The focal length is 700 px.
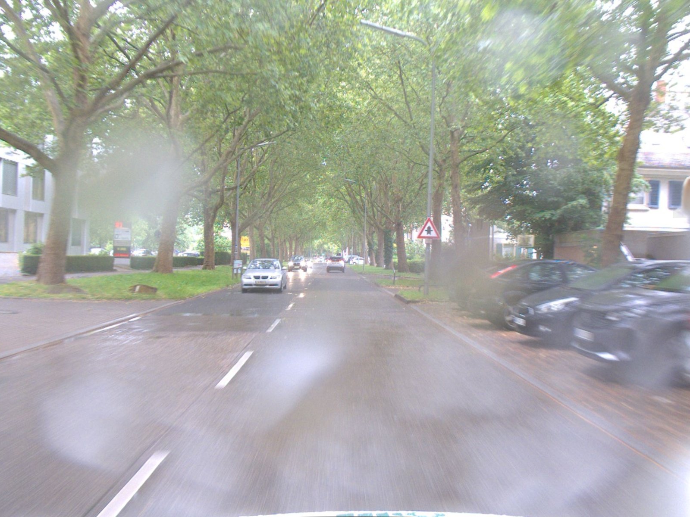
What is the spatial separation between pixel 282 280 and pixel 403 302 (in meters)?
8.30

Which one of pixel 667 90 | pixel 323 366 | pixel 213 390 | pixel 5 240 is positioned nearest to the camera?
pixel 213 390

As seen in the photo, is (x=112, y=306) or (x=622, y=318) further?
(x=112, y=306)

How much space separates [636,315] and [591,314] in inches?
31.9

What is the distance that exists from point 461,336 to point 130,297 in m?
12.2

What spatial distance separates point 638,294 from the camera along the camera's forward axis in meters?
8.74

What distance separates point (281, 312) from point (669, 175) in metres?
28.5

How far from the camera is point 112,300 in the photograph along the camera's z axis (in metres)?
21.1

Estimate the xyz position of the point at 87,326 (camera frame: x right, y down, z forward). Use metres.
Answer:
(-5.48, 1.37, 14.92)

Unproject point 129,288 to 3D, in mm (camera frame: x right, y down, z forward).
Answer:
(-8034, 1061, 26076)

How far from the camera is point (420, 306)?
2103cm

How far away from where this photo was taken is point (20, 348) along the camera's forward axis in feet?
38.3

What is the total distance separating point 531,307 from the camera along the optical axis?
12.3 metres

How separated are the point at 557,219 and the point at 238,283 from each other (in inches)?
675

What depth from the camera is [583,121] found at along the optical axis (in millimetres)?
27404

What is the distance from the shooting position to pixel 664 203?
38.5 m

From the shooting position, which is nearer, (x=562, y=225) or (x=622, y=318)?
(x=622, y=318)

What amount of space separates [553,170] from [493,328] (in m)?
22.1

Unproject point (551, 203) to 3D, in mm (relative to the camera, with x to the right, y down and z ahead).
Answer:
(11469, -2942, 38466)

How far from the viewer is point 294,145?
5889 cm

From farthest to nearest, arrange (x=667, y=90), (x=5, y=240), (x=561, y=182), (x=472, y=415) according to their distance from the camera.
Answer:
(x=5, y=240)
(x=561, y=182)
(x=667, y=90)
(x=472, y=415)

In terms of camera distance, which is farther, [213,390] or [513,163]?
[513,163]

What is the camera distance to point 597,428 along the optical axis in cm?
637
